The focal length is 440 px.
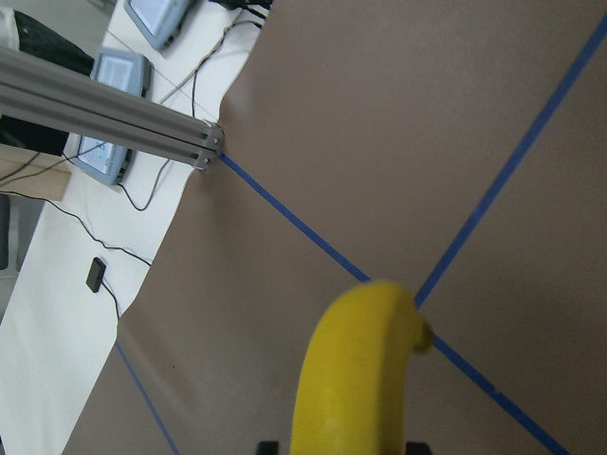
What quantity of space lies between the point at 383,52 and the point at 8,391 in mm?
1471

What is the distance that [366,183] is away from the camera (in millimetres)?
494

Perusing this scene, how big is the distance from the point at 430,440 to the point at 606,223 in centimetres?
24.9

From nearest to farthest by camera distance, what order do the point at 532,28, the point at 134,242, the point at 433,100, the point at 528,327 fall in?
the point at 528,327 < the point at 532,28 < the point at 433,100 < the point at 134,242

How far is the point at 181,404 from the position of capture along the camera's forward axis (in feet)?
2.125

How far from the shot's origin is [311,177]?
1.783 ft

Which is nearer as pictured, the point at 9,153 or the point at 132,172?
the point at 132,172

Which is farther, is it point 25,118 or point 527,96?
point 25,118

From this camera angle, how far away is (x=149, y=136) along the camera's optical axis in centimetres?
56.0

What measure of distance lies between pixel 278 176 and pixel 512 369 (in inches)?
13.74

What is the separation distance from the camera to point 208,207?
661 mm

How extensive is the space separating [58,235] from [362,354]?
1.287 metres

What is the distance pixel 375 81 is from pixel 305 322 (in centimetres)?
29.4

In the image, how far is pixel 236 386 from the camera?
582 millimetres

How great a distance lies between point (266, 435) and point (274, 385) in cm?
6.2

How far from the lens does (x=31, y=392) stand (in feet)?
4.008

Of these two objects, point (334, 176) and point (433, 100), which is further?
point (334, 176)

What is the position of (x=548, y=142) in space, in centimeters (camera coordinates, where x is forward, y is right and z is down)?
(38.3, 21.5, -7.3)

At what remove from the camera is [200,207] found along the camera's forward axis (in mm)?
672

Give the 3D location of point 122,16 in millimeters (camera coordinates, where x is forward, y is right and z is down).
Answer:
(1127, -467, -541)

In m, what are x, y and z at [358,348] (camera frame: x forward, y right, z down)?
(0.157, 0.020, 0.044)

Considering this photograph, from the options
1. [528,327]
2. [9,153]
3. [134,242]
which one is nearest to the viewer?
[528,327]

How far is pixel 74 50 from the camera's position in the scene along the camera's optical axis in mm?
1392
